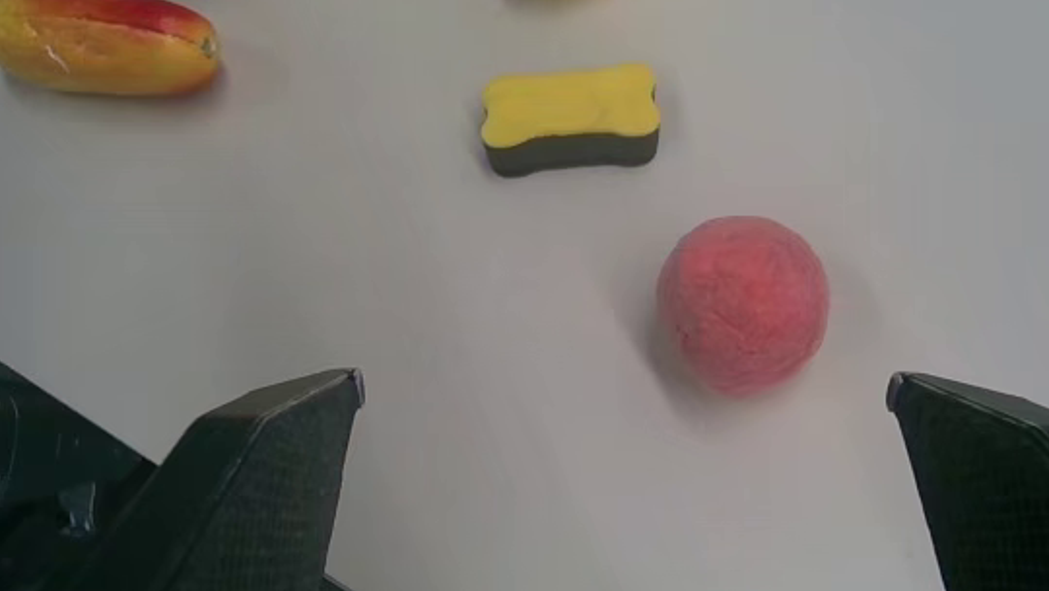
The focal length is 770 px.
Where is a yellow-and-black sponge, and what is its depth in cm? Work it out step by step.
Position in the image: (579, 117)
Edge pixels: (483, 129), (657, 112)
Apparent span = √((657 - 483)² + (129 - 112)²) = 175 px
Physical span ≈ 6.9 cm
Distance = focal length × physical span / apparent span = 770 × 6.9 / 175 = 30.4 cm
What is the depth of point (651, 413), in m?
0.272
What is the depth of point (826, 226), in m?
0.294
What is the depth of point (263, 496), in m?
0.072
